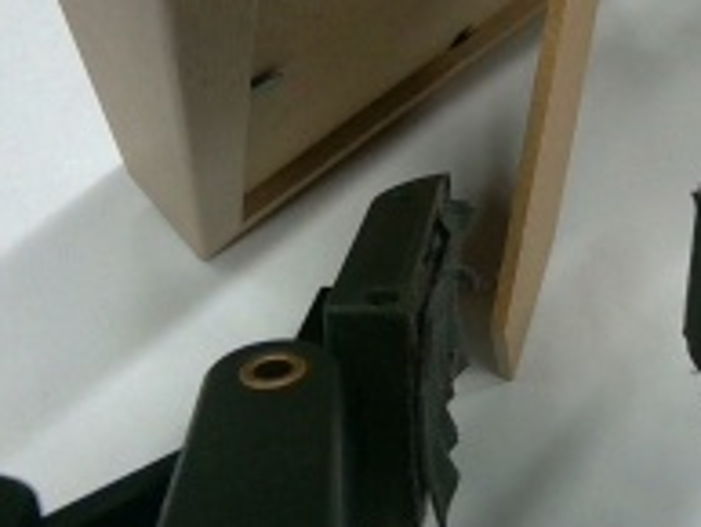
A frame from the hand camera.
Depth to pixel (147, 456), please.
Options: 70 mm | 147 mm
147 mm
Depth to pixel (383, 248), please.
Options: 177 mm | 84 mm
84 mm
Depth to pixel (277, 27), please.
Options: 180 mm | 92 mm
92 mm
